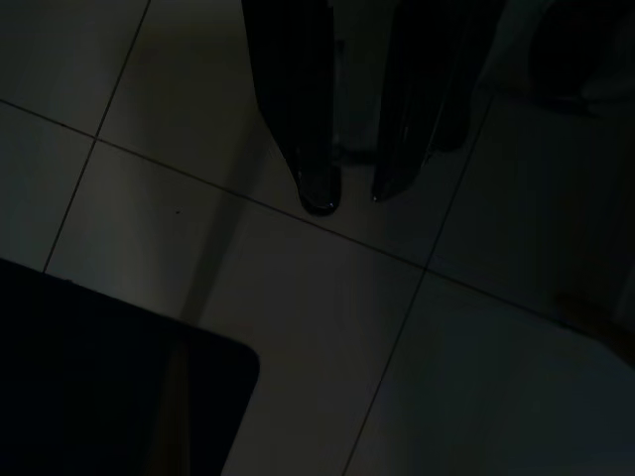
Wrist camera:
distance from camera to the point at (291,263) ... 658 mm
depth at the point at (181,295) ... 654 mm
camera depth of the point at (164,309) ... 654 mm
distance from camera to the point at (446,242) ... 662 mm
